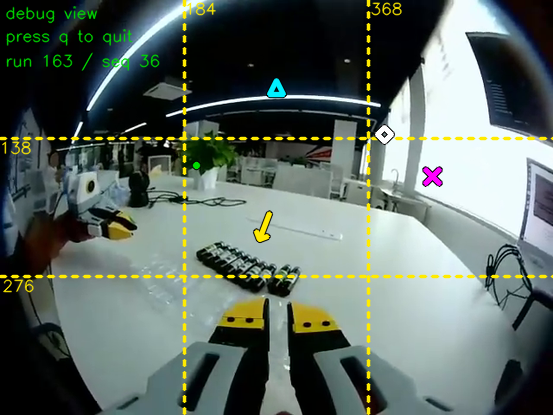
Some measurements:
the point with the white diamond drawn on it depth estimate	150.5 inches
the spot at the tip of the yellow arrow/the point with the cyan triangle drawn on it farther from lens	the point with the cyan triangle drawn on it
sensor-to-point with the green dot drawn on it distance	34.3 inches
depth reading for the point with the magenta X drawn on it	57.4 inches
